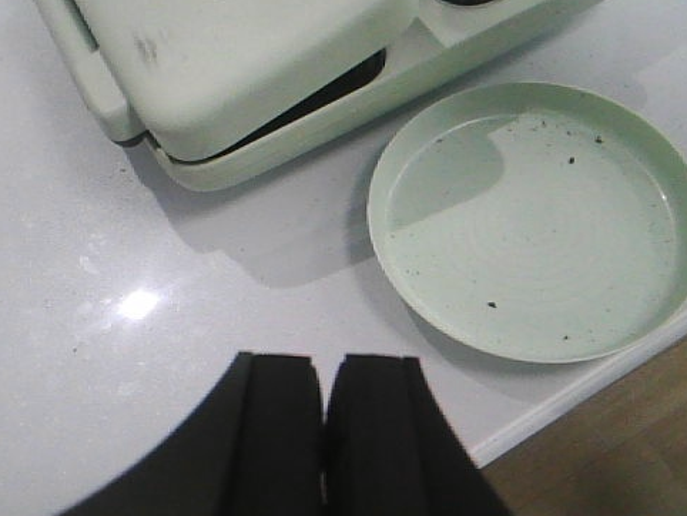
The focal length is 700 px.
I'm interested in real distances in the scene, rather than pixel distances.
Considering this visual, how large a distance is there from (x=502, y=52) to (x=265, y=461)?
1.334ft

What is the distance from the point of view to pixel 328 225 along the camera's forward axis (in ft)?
1.38

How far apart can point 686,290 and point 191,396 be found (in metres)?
0.26

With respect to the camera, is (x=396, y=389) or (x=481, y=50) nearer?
(x=396, y=389)

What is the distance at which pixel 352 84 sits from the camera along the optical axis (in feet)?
1.28

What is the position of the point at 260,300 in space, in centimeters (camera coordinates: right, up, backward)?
(-4.8, -2.4, -40.1)

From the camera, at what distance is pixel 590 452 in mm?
1071

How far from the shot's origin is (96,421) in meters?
0.37

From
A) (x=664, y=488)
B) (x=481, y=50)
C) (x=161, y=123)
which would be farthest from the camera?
(x=664, y=488)

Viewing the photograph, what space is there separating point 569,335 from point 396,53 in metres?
0.18

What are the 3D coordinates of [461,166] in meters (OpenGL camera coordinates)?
(0.072, 0.056, -0.429)

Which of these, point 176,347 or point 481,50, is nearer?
point 176,347

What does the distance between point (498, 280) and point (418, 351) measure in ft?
0.20

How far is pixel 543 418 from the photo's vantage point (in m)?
0.36

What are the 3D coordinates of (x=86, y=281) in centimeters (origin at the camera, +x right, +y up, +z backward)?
(-15.3, -1.4, -41.4)

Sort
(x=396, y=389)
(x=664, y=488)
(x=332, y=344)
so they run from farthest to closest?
(x=664, y=488), (x=332, y=344), (x=396, y=389)

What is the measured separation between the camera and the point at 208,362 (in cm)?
38.5

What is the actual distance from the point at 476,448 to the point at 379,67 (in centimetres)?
21.2

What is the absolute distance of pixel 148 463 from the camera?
0.263ft

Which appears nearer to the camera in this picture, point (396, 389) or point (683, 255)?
point (396, 389)

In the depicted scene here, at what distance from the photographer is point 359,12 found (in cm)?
34.9

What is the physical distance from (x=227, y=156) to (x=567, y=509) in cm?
87.3

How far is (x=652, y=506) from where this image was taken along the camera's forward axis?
1029 mm
